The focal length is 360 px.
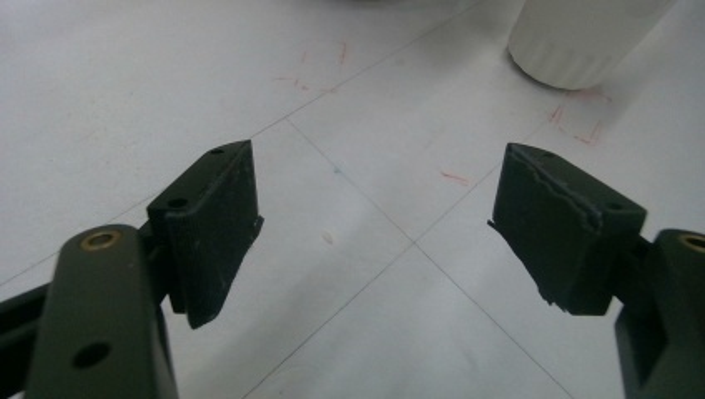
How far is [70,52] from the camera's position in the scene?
199 millimetres

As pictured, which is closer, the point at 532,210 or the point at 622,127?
the point at 532,210

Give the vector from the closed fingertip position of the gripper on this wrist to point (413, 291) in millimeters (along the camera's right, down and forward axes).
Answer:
(20, 42, 40)

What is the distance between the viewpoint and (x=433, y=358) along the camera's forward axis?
135 millimetres

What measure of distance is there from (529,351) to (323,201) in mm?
104

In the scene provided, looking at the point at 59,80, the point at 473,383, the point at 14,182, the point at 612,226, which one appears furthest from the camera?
the point at 59,80

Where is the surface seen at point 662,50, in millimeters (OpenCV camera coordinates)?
(206, -99, 239)

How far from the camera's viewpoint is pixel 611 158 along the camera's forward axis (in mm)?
191

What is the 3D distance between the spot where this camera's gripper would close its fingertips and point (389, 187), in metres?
0.066

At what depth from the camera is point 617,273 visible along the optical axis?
75mm

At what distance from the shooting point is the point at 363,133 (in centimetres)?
18.7

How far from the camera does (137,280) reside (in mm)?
62

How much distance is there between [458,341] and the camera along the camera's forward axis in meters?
0.139

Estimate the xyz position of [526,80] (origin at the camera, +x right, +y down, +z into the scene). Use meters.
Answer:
(0.105, -0.072, 0.217)

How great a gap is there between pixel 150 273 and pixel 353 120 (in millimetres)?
140

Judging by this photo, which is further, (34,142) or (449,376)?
(34,142)

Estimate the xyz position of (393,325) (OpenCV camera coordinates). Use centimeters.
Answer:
(1.6, 4.9, 14.0)

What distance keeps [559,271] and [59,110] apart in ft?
0.739

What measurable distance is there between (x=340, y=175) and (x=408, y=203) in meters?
0.035

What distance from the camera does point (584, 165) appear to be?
18.7 cm

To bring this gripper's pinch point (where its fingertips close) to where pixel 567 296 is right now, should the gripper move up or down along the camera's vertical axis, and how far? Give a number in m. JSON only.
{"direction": "down", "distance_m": 0.027}

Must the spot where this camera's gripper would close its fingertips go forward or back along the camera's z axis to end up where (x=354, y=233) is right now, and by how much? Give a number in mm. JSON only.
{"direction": "forward", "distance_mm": 51}

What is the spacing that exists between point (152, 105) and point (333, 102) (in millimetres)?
94

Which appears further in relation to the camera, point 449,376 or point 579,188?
point 449,376

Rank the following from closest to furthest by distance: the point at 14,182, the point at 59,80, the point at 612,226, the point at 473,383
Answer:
the point at 612,226 → the point at 473,383 → the point at 14,182 → the point at 59,80

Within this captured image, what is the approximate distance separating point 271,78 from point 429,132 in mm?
92

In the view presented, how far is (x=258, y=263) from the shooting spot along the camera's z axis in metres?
0.148
